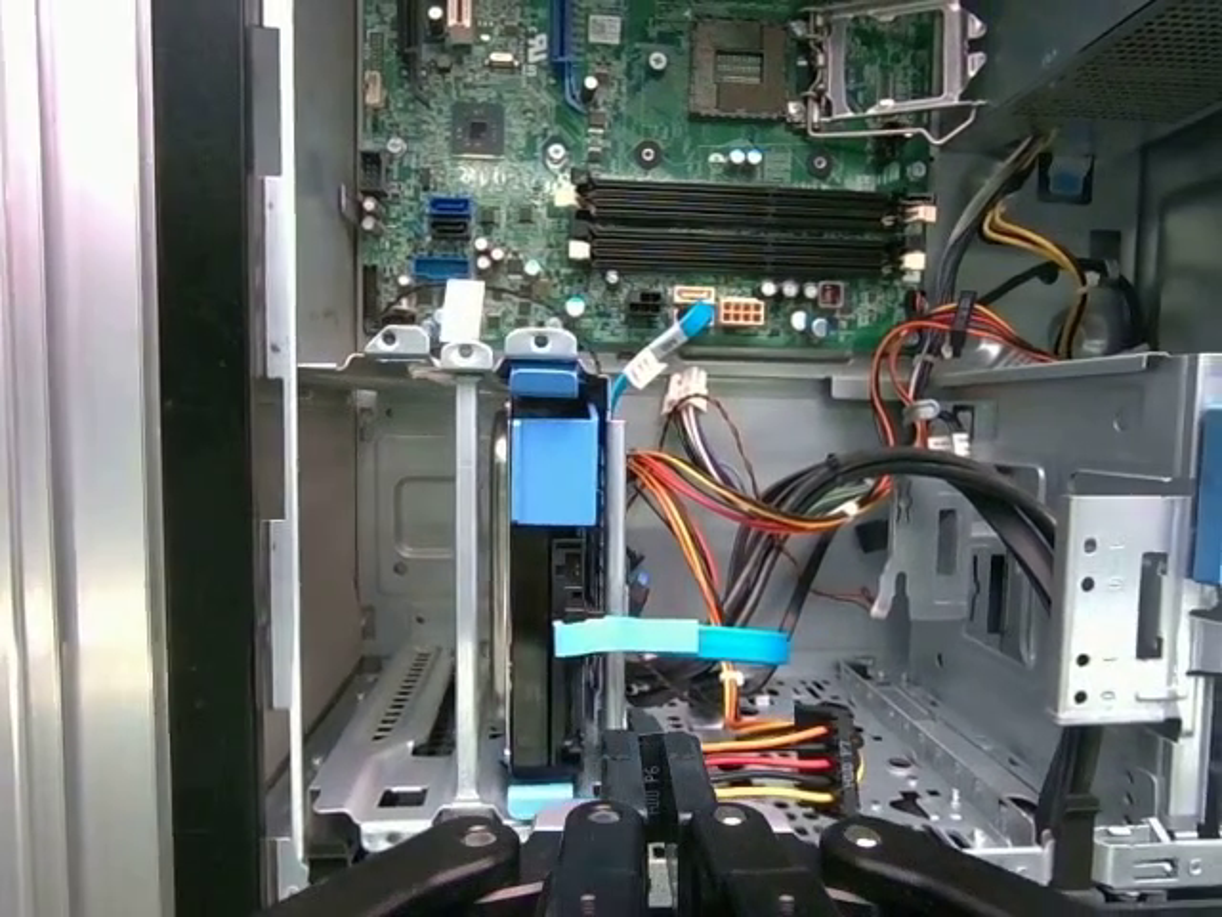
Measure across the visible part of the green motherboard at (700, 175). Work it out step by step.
Physical span ≈ 24.2 cm
Opposite edges: (362, 168), (925, 181)
Span in pixels = sqrt((925 - 362)^2 + (181 - 168)^2) = 563 px
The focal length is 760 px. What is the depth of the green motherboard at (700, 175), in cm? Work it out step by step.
Distance from the camera = focal length * physical span / span in pixels = 760 * 24.2 / 563 = 32.7 cm
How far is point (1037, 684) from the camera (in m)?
0.256
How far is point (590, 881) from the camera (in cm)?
9.0
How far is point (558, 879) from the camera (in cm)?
9.1
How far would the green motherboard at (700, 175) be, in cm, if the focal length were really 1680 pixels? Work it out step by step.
Distance from the camera = focal length * physical span / span in pixels = 1680 * 24.2 / 563 = 72.2 cm
